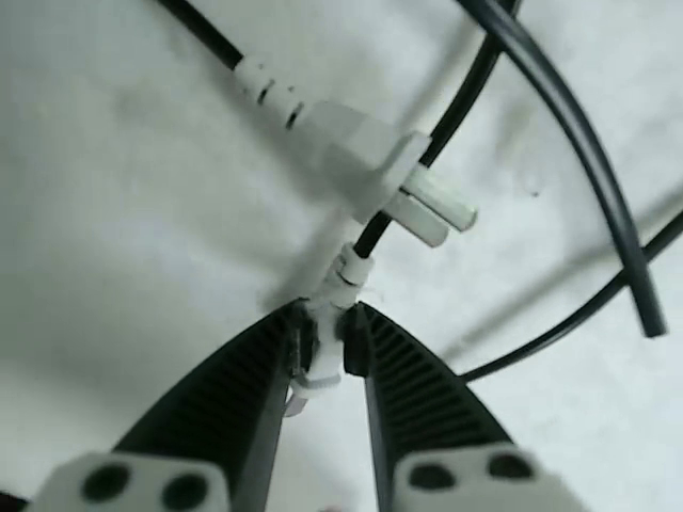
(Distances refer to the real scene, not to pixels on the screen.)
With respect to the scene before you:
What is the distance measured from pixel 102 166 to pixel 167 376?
0.066m

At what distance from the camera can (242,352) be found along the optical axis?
0.107 m

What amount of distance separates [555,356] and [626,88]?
0.245 feet

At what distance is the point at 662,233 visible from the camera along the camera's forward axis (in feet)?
0.366

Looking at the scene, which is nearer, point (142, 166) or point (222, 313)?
point (142, 166)

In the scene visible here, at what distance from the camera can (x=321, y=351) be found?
12.4 centimetres

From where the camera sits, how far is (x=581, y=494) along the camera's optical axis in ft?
0.568

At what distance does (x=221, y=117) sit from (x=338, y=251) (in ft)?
0.137

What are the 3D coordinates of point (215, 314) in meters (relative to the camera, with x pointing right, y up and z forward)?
(-0.037, -0.016, 0.133)

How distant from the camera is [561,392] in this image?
0.146m

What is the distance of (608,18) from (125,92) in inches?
3.88

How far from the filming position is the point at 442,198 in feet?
0.293

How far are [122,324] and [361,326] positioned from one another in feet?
0.228

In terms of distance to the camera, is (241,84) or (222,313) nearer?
(241,84)

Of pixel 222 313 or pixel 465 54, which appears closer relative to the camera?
pixel 465 54

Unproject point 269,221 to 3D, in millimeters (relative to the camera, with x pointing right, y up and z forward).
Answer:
(-20, 9, 117)

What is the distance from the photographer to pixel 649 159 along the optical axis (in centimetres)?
10.7

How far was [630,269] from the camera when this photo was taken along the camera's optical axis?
101 mm

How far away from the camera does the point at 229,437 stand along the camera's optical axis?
3.37 inches

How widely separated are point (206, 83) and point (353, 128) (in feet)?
0.113

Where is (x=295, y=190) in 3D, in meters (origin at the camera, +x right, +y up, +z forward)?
(-0.013, 0.016, 0.113)
